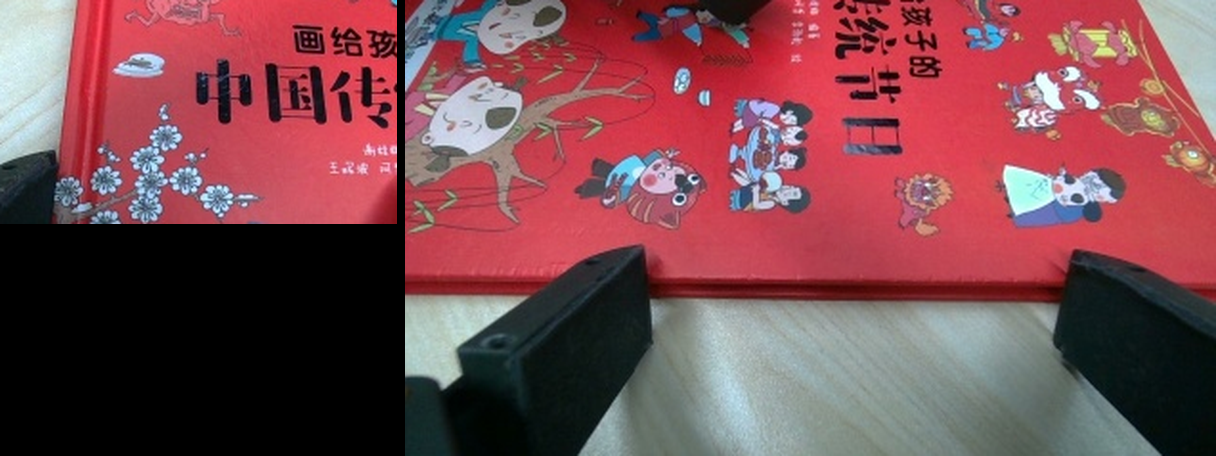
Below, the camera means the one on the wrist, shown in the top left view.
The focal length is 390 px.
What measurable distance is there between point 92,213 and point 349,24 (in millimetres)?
81

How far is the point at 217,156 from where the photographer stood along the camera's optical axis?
0.091 m

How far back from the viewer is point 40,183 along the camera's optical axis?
7.7 cm

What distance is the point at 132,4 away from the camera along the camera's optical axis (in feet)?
0.346

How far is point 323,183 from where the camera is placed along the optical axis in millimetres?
89

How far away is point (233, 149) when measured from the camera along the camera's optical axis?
0.092m

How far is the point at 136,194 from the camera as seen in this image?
88mm

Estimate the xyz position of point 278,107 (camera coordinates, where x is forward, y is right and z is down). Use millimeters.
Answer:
(96, 20, -1)

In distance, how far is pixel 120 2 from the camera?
0.346 feet

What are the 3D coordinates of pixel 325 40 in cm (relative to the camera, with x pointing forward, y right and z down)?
(10.3, 3.3, -1.9)

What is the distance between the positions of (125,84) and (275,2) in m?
0.045

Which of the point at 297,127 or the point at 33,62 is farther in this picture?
the point at 33,62

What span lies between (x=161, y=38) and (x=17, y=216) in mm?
55

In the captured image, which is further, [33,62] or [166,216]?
[33,62]

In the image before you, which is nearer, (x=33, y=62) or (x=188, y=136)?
(x=188, y=136)

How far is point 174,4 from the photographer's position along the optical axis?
0.105m

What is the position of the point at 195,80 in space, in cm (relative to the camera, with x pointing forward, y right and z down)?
(9.8, -0.1, -0.8)

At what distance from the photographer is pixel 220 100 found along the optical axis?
0.096 metres

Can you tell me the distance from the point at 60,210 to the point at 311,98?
0.064m

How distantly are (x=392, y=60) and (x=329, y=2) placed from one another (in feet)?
0.075
